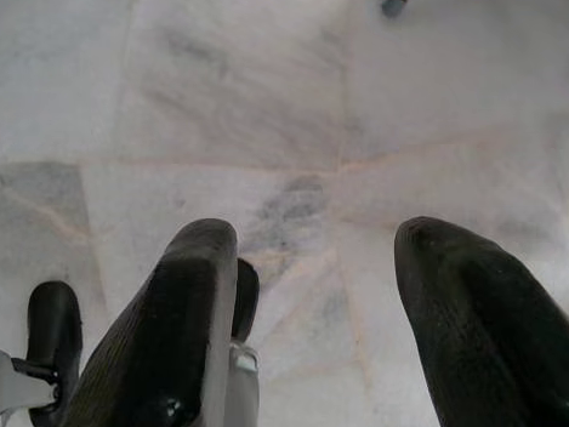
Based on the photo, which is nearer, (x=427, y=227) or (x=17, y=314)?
(x=427, y=227)

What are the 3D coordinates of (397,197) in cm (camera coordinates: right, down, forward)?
(15.4, -2.3, 70.2)

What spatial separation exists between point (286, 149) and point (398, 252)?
602mm

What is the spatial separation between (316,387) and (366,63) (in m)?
0.458

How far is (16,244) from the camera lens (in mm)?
674

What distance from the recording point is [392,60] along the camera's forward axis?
0.721 meters

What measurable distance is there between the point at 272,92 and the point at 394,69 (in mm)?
180

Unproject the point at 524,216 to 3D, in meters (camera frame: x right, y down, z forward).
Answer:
(0.336, 0.004, 0.726)

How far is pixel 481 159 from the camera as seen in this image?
2.376ft

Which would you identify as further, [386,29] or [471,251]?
[386,29]

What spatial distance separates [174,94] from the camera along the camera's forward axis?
69.6 centimetres

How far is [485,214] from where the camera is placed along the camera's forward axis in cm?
71.9

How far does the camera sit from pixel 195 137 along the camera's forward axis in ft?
2.273

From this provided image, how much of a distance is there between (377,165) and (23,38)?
1.818ft

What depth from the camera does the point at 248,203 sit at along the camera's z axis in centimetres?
69.0

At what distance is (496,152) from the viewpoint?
28.59 inches

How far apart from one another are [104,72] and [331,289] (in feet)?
1.474

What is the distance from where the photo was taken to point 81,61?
69.4cm

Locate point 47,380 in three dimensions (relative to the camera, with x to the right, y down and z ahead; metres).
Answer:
(-0.276, 0.194, 0.557)
